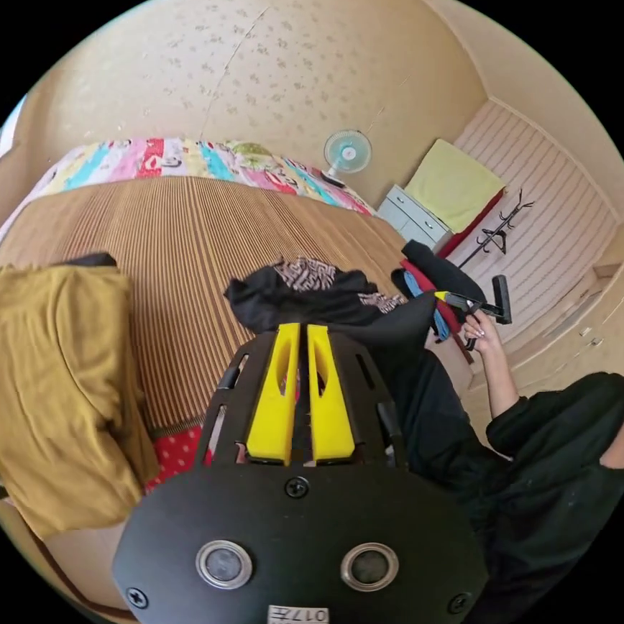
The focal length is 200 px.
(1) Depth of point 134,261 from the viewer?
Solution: 400 mm
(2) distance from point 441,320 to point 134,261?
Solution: 1227 mm
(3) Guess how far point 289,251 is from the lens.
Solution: 744 mm
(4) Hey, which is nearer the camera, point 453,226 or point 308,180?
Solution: Point 308,180
